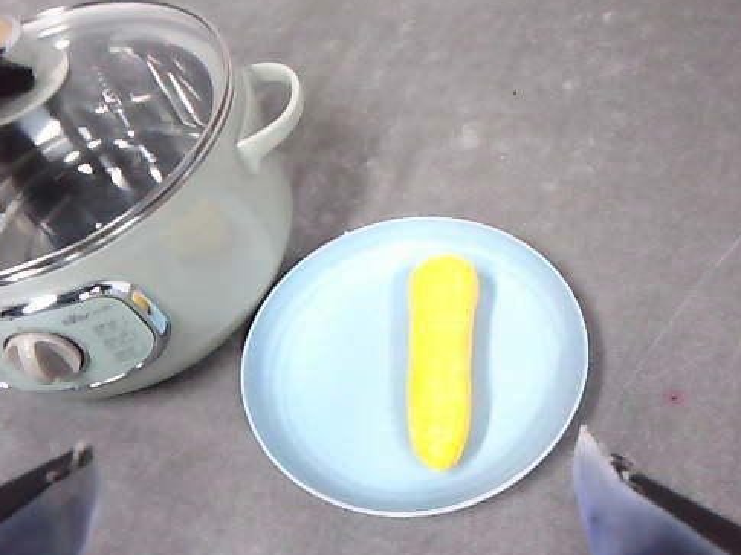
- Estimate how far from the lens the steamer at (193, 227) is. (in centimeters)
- 37.1 cm
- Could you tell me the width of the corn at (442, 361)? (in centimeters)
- 3.4 cm
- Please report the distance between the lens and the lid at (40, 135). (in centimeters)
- 48.4 cm
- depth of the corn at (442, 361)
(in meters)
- 0.375 m
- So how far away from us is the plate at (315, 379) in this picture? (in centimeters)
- 42.3 cm
